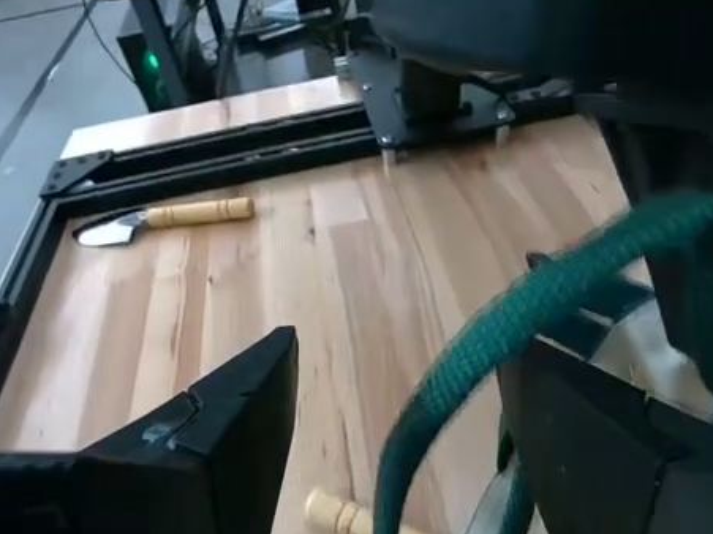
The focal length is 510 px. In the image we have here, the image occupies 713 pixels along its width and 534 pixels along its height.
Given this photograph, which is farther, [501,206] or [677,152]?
[501,206]

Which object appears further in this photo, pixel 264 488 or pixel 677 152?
pixel 677 152

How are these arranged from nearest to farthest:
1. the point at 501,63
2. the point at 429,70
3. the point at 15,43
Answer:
1. the point at 501,63
2. the point at 429,70
3. the point at 15,43

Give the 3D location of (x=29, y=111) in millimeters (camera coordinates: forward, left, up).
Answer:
(2723, 1758, 837)

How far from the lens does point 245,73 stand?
2199 mm

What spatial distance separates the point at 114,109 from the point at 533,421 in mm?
2928

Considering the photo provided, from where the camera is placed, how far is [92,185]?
483mm

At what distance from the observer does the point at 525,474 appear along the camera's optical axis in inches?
3.68

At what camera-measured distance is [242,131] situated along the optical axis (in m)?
0.516

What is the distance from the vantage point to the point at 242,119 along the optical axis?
0.557 meters

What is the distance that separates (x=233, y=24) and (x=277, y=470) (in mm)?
2706

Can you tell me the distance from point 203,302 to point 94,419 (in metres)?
0.107

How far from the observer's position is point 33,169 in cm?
229.3

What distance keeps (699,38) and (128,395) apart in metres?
0.344

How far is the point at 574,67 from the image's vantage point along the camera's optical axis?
0.242ft

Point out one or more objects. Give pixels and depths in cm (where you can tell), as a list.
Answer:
- wooden-handled trowel (162, 220): 45.0 cm
- green rope handle (509, 324)

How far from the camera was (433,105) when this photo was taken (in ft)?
1.543

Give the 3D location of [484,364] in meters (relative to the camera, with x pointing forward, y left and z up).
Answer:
(0.084, -0.021, -0.016)
